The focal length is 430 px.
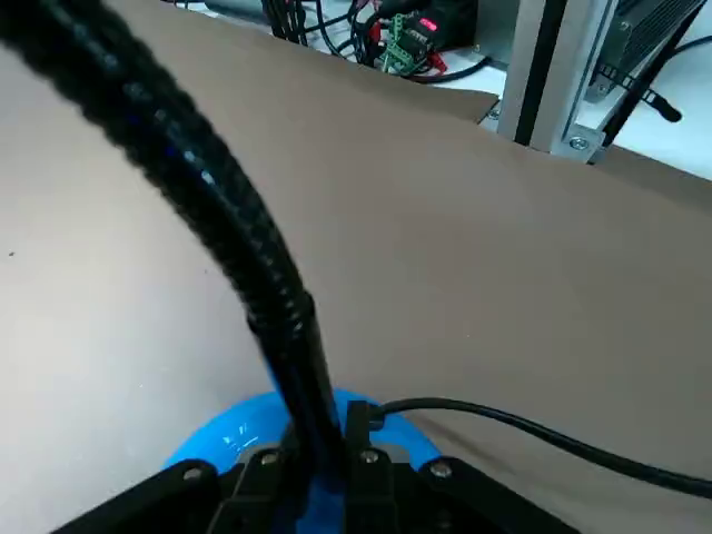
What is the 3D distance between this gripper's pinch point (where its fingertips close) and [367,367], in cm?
5.6

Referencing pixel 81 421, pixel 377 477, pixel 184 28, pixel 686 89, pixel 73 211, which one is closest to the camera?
pixel 377 477

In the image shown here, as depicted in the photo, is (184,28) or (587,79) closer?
(587,79)

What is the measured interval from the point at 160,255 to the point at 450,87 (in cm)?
26.7

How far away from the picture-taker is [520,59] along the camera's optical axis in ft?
0.79

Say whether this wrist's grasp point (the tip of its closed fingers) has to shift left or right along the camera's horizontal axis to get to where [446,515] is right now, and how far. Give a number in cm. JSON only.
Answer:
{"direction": "right", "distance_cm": 2.8}

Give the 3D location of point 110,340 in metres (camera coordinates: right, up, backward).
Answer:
(-0.134, -0.039, -0.233)

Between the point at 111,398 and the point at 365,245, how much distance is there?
0.15m

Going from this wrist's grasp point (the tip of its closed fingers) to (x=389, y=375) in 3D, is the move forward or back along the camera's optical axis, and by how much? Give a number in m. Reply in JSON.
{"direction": "forward", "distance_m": 0.050}

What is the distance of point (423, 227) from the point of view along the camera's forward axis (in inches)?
10.14

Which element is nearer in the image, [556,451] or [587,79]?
[556,451]

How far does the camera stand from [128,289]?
25.3 cm

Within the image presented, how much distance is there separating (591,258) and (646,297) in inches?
1.28

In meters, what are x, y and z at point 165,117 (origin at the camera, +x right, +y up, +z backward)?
(-0.020, 0.016, -0.044)

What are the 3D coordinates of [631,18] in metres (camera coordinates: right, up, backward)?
(0.183, 0.167, -0.285)

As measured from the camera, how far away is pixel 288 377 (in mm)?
78

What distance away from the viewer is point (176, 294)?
248 millimetres

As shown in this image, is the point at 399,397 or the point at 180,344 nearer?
the point at 399,397

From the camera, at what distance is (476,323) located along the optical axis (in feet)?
0.71

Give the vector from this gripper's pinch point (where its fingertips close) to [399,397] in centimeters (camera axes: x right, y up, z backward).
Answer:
(2.8, -0.5, -4.3)

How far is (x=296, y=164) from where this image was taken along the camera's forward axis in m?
0.30

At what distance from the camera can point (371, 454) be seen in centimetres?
10.9

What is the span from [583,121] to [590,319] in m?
0.16

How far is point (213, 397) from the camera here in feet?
0.68

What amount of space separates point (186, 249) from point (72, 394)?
0.323 feet

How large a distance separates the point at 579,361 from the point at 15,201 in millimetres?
381

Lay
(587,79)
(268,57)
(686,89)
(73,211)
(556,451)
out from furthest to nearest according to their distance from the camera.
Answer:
(268,57) > (686,89) > (73,211) > (587,79) > (556,451)
